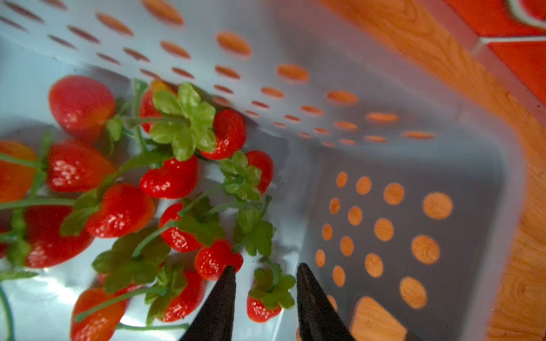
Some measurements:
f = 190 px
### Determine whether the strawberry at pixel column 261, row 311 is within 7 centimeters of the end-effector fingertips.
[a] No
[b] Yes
b

